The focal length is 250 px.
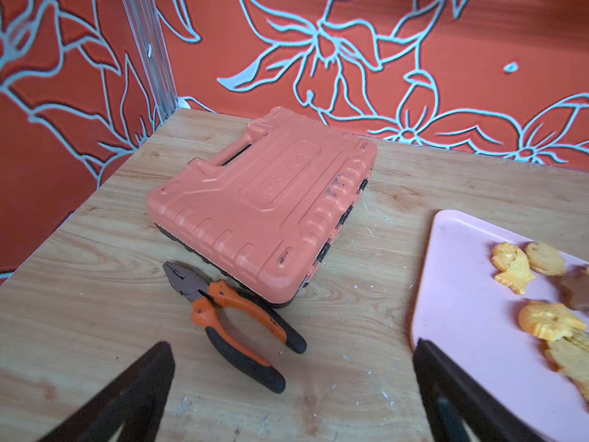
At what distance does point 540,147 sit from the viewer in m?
0.484

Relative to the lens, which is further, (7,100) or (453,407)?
(7,100)

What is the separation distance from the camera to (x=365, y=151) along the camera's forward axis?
1.129 ft

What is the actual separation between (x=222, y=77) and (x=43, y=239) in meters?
0.377

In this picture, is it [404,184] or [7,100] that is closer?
[7,100]

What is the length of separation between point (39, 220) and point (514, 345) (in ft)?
1.847

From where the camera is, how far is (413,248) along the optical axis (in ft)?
1.054

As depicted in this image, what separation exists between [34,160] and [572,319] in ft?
2.032

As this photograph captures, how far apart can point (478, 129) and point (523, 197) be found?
14.8 centimetres

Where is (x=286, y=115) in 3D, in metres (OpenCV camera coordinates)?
(-0.012, -0.160, 0.395)

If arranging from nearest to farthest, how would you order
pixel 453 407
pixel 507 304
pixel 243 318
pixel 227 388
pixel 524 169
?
1. pixel 453 407
2. pixel 227 388
3. pixel 243 318
4. pixel 507 304
5. pixel 524 169

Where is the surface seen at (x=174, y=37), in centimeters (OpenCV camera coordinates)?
(-21.7, -31.2, 43.5)

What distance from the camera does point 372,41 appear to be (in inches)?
15.89

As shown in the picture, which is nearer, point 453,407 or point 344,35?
point 453,407

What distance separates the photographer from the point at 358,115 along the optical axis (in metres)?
0.490

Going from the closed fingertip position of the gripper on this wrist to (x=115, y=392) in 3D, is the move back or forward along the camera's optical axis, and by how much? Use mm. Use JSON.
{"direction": "back", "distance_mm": 29}

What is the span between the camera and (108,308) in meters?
0.244

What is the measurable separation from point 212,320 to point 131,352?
75 millimetres

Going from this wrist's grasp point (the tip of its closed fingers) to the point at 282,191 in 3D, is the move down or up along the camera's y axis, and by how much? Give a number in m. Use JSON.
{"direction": "up", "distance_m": 0.080}

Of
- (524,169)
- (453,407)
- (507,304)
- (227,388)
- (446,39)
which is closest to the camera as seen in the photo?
(453,407)

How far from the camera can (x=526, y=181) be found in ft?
1.424

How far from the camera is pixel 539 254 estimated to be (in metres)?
0.307

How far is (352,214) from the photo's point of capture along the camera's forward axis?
35.1 cm

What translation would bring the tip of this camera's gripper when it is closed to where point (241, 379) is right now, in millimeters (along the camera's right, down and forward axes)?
(-45, 79, 119)

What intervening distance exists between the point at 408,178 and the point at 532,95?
0.262 metres

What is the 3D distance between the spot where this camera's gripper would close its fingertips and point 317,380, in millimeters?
150

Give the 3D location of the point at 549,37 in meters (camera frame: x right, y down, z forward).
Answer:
(0.386, -0.260, 0.371)
